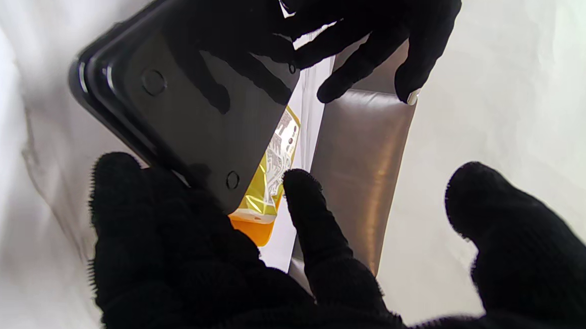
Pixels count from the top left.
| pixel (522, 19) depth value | 511 mm |
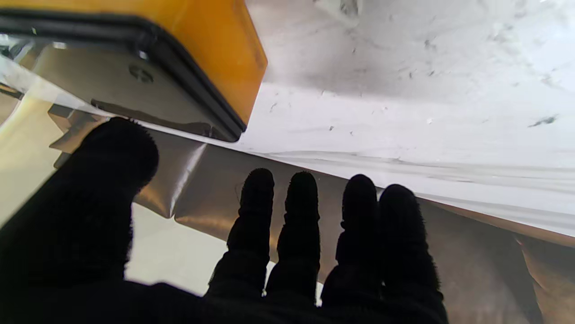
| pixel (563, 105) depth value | 148 mm |
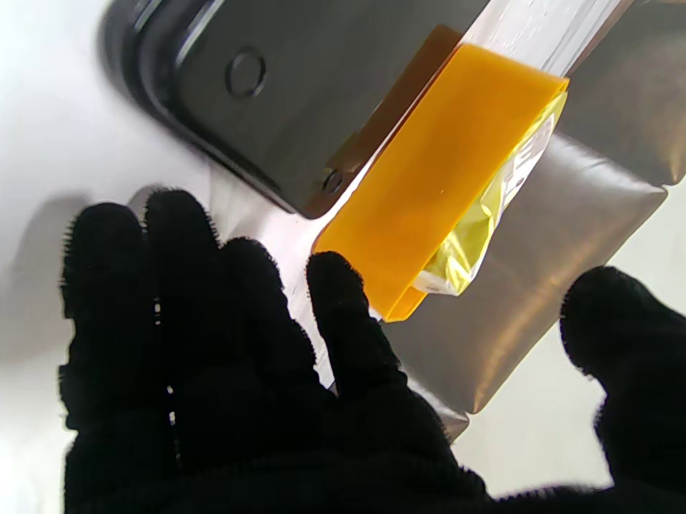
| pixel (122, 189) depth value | 107 mm |
